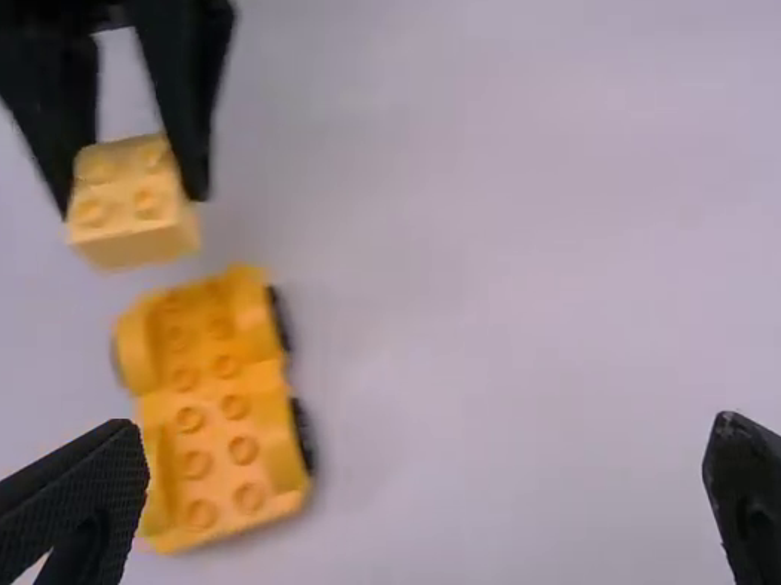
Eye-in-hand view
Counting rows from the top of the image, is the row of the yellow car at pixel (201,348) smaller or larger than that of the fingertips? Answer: Smaller.
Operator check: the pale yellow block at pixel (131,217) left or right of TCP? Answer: left
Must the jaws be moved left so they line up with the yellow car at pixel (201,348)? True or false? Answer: True.
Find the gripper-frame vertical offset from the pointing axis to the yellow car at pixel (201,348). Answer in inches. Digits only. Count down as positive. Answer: 2.3
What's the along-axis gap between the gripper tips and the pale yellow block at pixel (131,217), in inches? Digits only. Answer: 3.3
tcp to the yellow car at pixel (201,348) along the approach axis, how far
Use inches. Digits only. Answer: 4.1
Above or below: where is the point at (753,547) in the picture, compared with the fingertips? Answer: Below.
